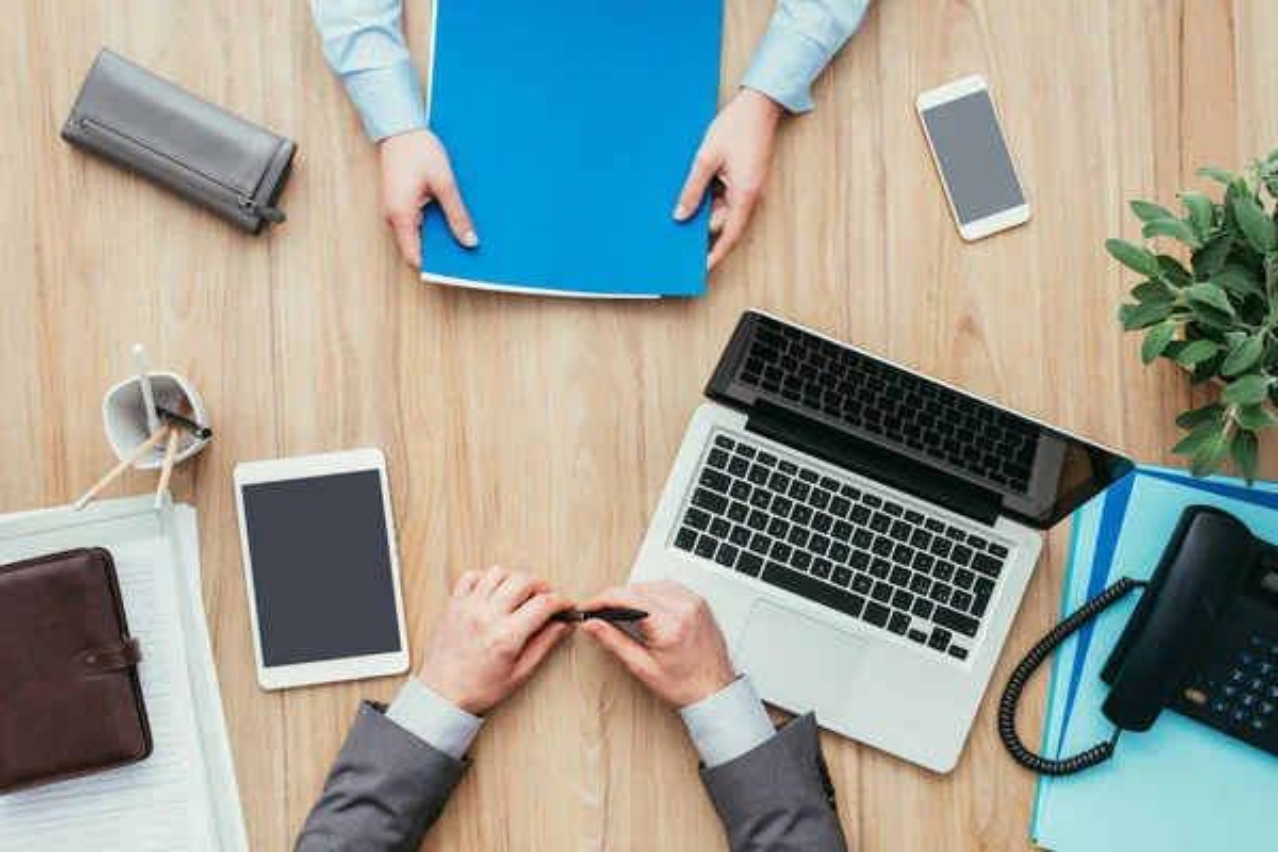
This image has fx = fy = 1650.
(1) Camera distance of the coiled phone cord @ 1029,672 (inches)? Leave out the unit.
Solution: 57.4
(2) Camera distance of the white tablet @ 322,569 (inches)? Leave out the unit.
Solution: 56.8
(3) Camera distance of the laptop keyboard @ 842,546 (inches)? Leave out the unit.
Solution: 57.3
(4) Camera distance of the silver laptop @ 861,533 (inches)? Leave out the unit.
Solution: 57.3
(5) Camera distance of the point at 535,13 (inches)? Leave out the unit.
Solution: 57.1
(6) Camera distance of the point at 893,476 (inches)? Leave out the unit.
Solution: 56.8
